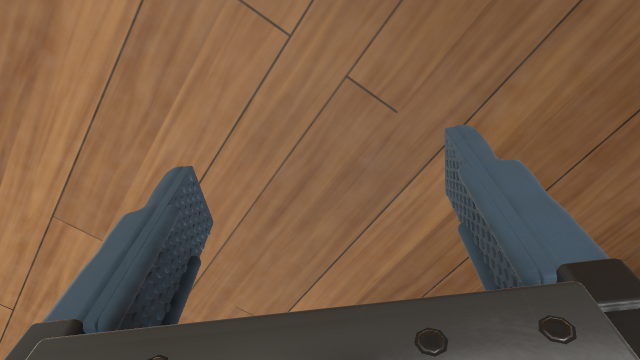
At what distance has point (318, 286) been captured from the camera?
1.139 meters

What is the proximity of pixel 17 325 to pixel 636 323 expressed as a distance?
5.441 feet

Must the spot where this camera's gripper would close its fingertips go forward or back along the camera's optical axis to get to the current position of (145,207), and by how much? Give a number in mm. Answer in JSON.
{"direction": "back", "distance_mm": 27}

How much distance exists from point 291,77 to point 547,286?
82.5cm

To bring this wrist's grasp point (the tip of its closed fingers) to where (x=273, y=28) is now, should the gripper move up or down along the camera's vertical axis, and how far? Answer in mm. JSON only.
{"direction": "up", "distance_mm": 307}

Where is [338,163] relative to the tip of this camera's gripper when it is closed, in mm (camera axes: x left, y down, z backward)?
(-44, -39, -789)

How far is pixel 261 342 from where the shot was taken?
0.063 m

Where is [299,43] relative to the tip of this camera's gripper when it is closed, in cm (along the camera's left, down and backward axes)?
(4.2, -28.1, -65.8)

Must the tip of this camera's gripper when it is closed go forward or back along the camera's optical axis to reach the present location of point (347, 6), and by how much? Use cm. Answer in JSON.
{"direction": "forward", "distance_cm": 62.0}

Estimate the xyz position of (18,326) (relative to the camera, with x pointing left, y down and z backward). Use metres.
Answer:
(0.982, 0.477, -1.283)

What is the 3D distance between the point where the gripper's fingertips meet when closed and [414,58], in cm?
73.5

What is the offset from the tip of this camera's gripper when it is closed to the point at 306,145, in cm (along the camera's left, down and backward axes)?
(3.2, -8.0, -77.0)

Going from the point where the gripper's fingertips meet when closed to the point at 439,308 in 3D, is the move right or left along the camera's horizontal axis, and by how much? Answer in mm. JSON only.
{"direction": "right", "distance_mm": 19}

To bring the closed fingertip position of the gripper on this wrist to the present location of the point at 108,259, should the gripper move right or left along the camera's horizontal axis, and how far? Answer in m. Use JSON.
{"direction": "left", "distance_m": 0.057}

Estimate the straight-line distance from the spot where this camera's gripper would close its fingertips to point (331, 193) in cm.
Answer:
83.2

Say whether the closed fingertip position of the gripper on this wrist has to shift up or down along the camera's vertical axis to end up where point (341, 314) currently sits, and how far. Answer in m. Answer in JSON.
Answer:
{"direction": "down", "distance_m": 0.023}

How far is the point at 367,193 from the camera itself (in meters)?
0.980

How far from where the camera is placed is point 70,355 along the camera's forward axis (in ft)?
0.221

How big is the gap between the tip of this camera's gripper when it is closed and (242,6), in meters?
0.733

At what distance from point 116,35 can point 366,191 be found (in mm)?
651
